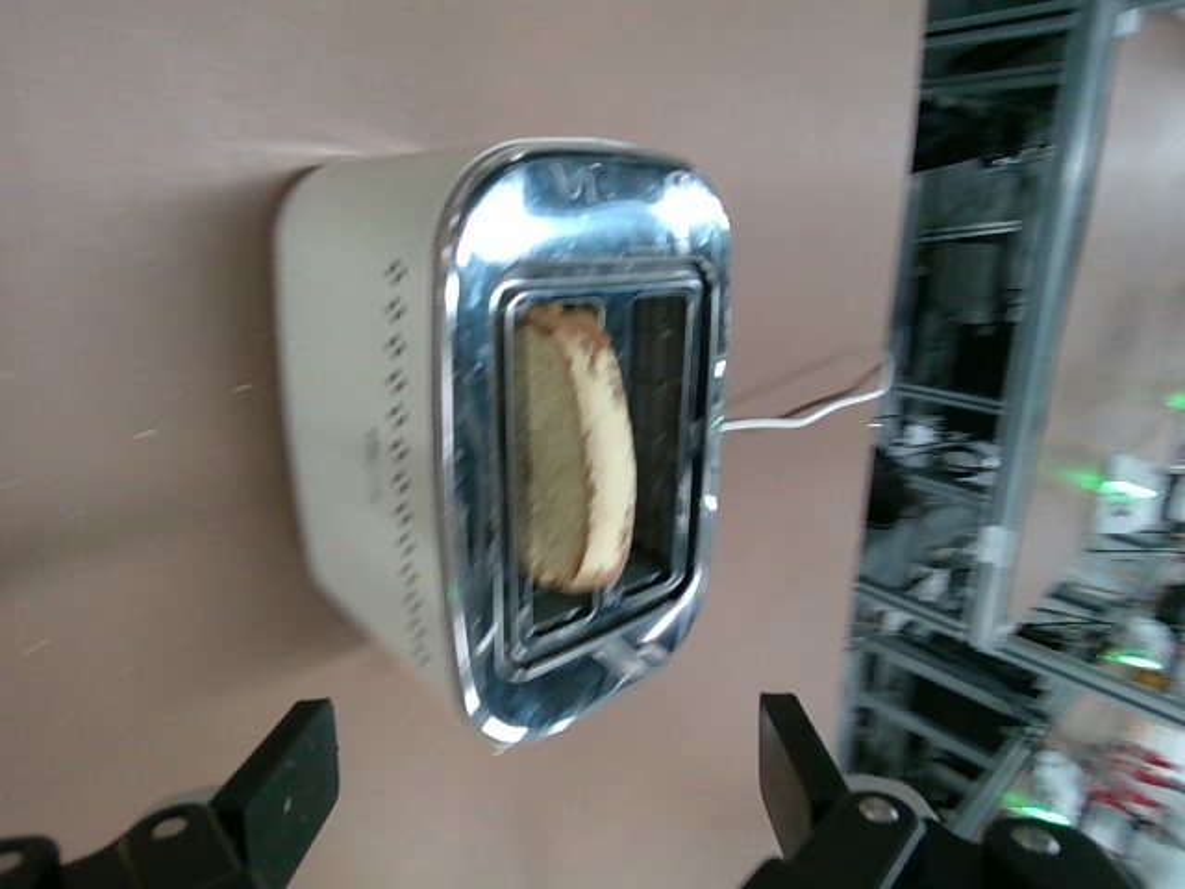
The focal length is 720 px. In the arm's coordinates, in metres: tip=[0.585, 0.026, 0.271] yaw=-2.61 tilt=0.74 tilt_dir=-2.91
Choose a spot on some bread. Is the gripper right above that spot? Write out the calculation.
Bread: at (574, 436)
Going straight down, the gripper lands at: (211, 439)
Gap right in the image ≈ 0.065 m
Gap up in the image ≈ 0.036 m
Image right, in the arm's axes = (cos(yaw), sin(yaw)) = (cos(-2.61), sin(-2.61)) = (-0.862, -0.507)
Image up, in the arm's axes = (-sin(yaw), cos(yaw)) = (0.507, -0.862)
Move = gap right · image right + gap up · image up = 0.065 · (-0.862, -0.507) + 0.036 · (0.507, -0.862) = (-0.038, -0.064) m
Goal = tip + move = (0.585, 0.026) + (-0.038, -0.064) = (0.547, -0.038) m
Length of the move = √((-0.038)² + (-0.064)²) = 0.074 m
Lined up (within 0.02 m)? 0.074 ≥ 0.02, so no
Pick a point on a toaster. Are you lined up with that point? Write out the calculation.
Toaster: at (413, 258)
Going straight down, the gripper lands at: (211, 439)
Gap right in the image ≈ 0.039 m
Gap up in the image ≈ 0.093 m
Image right, in the arm's axes = (cos(yaw), sin(yaw)) = (cos(-2.61), sin(-2.61)) = (-0.862, -0.507)
Image up, in the arm's axes = (-sin(yaw), cos(yaw)) = (0.507, -0.862)
Move = gap right · image right + gap up · image up = 0.039 · (-0.862, -0.507) + 0.093 · (0.507, -0.862) = (0.014, -0.100) m
Goal = tip + move = (0.585, 0.026) + (0.014, -0.100) = (0.599, -0.074) m
Length of the move = √(0.014² + (-0.100)²) = 0.101 m
Lined up (within 0.02 m)? 0.101 ≥ 0.02, so no
